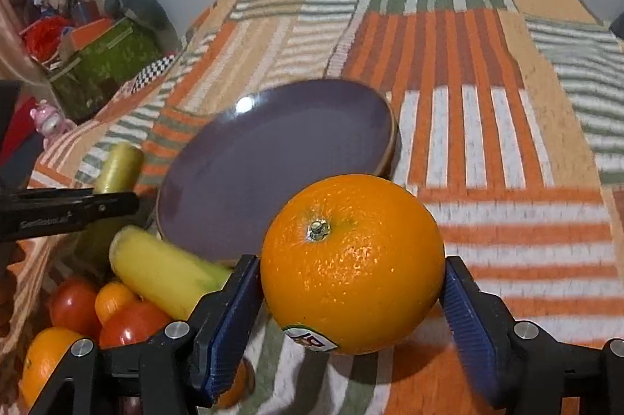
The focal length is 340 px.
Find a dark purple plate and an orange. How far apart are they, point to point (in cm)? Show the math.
Dark purple plate: pixel (285, 138), depth ≈ 27.3 cm
Orange: pixel (353, 253), depth ≈ 9.3 cm
Difference across the image ≈ 7.4 cm
Depth difference = 27.3 - 9.3 = 18.0 cm
Straight-line distance = sqrt(difference across the image^2 + depth difference^2) = sqrt(7.4^2 + 18.0^2) = 19.5 cm
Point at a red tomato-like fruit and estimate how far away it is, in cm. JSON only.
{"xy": [131, 325], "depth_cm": 13.4}
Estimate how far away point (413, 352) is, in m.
0.130
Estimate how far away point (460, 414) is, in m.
0.106
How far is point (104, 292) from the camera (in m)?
0.164
